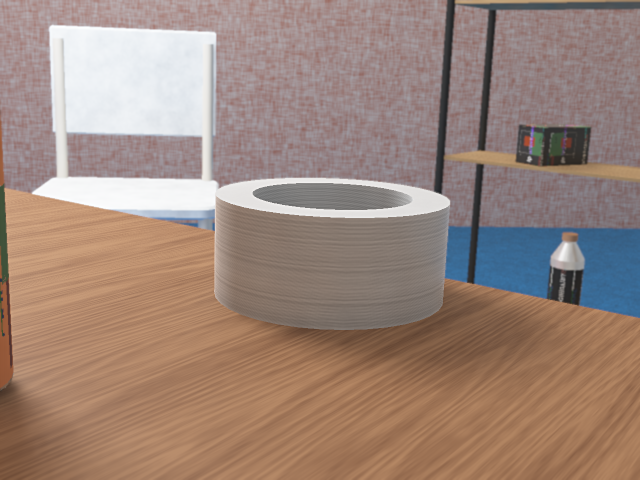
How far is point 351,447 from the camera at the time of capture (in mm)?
236

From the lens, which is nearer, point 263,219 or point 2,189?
point 2,189

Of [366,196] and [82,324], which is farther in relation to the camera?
[366,196]

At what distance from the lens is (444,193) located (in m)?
4.00

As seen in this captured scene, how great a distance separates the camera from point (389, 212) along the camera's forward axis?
342mm

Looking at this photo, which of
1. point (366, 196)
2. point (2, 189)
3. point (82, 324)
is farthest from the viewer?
point (366, 196)

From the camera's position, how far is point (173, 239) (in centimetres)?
49.1

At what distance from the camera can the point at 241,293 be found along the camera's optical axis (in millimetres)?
351

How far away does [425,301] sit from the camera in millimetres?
355

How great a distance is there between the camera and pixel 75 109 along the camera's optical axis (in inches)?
82.58

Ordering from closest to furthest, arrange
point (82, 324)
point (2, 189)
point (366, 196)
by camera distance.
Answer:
point (2, 189) < point (82, 324) < point (366, 196)

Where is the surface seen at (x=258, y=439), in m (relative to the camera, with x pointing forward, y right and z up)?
(0.238, -0.018, -0.059)

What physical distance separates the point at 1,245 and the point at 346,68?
365.4cm

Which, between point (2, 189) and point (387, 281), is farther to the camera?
point (387, 281)

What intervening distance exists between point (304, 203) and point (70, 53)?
182.4 centimetres

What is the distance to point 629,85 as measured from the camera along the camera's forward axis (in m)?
3.99

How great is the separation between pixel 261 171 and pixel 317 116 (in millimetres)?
375

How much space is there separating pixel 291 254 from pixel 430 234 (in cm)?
6.2

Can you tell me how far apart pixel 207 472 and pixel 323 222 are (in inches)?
5.27

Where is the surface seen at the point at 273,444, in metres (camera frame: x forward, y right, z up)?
(0.236, -0.014, -0.060)

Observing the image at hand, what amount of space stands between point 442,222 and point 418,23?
11.849ft

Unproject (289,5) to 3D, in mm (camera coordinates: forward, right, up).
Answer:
(3712, -141, 1082)

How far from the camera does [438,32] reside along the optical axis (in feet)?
12.53
